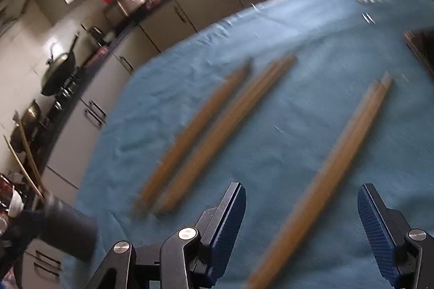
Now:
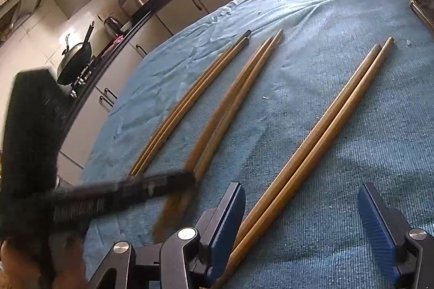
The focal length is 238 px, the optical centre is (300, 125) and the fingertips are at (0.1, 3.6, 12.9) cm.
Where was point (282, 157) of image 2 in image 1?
[300, 185]
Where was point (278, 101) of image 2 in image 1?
[290, 132]
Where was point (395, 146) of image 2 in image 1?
[398, 172]
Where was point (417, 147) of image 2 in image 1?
[416, 173]
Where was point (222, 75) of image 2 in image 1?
[229, 102]
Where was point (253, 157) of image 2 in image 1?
[273, 185]
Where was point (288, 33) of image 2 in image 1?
[291, 62]
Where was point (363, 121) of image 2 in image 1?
[370, 152]
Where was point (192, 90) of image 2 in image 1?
[200, 116]
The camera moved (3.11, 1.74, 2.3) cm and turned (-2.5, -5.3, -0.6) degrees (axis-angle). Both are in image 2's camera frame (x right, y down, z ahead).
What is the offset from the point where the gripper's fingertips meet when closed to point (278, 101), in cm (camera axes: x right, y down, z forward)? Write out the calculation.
In image 1: (290, 132)
Lens distortion: small
Without the rotation = (290, 132) rotated by (2.5, 5.3, 0.6) degrees = (312, 122)
Shift in x = 312 - 278 = 34 px
Pixels from centre = 312 - 300 = 12 px
Depth = (focal length * move right - pixels from centre * move ahead) / shift = (238 * 3.11 - 12 * 2.3) / 34 = (740.18 - 27.6) / 34 = 712.58 / 34 = 21.0 cm
Right of the camera = (x - centre x) * depth / focal length = (278 - 300) * 21.0 / 238 = -1.9 cm
Down from the camera = (y - centre y) * depth / focal length = (101 - 125) * 21.0 / 238 = -2.1 cm
From the fingertips = (right, down, depth) - fingertips = (-1.9, -2.1, 21.0) - (0.1, 3.6, 12.9) = (-2.0, -5.7, 8.1) cm
Would the fingertips close on that exact spot? no
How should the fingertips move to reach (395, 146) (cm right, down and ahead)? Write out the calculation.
In image 1: (398, 172)
Lens distortion: too large to triangulate
Depth: about 13.7 cm
Right of the camera: about 5.8 cm
Down from the camera: about 1.2 cm
From the fingertips = (right, down, depth) - fingertips = (5.8, 1.2, 13.7) - (0.1, 3.6, 12.9) = (5.7, -2.4, 0.8) cm
Would the fingertips close on that exact spot? no
